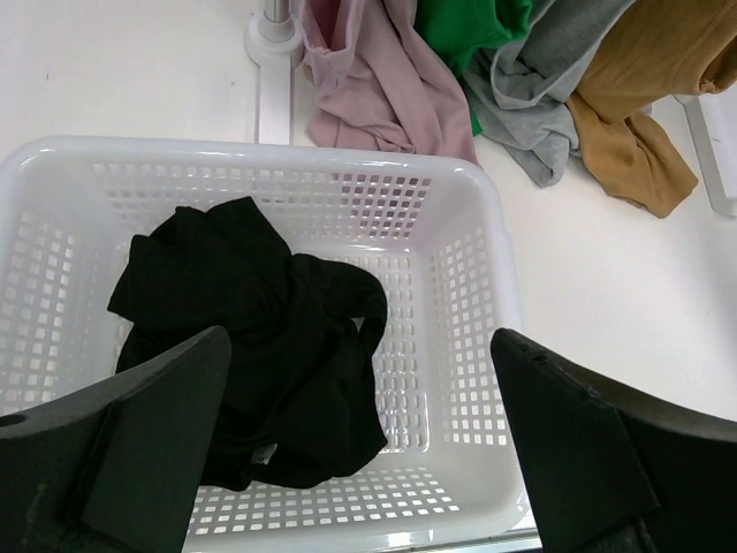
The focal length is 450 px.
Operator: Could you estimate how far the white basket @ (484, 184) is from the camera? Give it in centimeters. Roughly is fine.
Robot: Roughly 35 cm
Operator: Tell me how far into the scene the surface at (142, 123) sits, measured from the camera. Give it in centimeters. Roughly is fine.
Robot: Roughly 42 cm
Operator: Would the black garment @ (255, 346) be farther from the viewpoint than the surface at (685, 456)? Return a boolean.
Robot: True
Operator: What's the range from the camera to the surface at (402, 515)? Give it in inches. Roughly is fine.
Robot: Roughly 11 in
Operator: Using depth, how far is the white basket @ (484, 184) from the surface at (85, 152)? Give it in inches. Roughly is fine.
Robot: Roughly 11 in
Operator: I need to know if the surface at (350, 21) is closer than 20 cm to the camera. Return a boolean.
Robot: False
